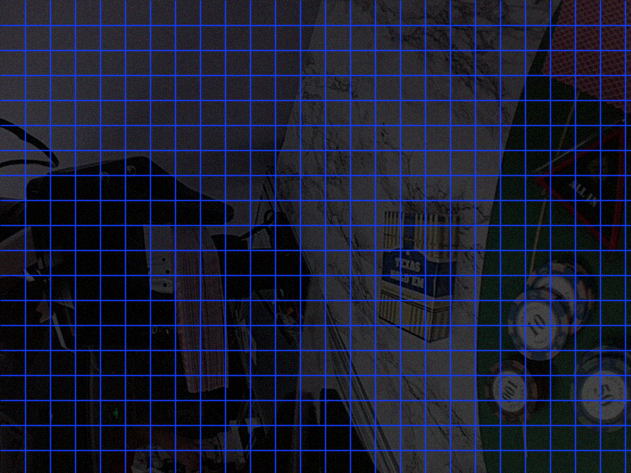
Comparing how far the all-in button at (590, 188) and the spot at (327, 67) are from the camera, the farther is the spot at (327, 67).
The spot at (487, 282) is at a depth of 196 millimetres.
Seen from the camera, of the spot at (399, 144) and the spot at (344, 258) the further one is the spot at (344, 258).
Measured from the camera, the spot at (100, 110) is 459 millimetres away.
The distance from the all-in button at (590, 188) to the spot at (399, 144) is 174 millimetres.
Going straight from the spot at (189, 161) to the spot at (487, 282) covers 541 millimetres.
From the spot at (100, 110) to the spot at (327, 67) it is 369 millimetres.
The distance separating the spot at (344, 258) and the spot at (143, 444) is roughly 1010 millimetres.
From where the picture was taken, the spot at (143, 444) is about 875 millimetres away.
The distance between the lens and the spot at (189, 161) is 590 millimetres.
